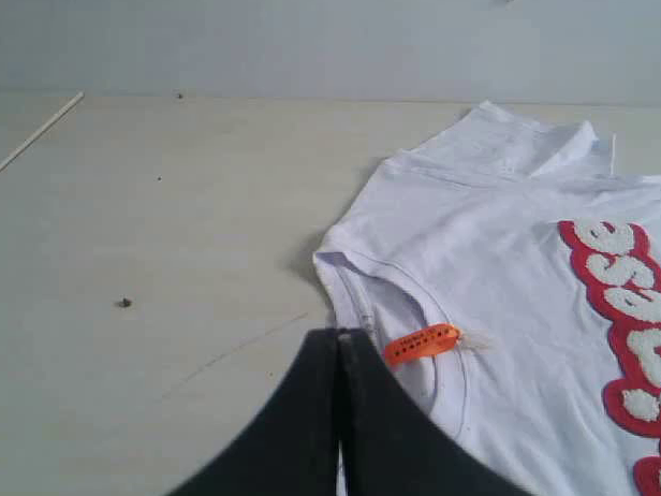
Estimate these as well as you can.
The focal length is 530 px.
Along the viewing direction, how far away is the orange tag @ (422, 344)? No need to be exact. Answer in a sentence.
Answer:
The estimated depth of the orange tag @ (422, 344) from the camera is 32 cm.
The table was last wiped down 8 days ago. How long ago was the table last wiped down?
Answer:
8 days ago
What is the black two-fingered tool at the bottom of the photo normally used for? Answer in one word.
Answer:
Gripping
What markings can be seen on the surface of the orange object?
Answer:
Small dark marks
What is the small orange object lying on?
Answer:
The orange object is lying on a white shirt.
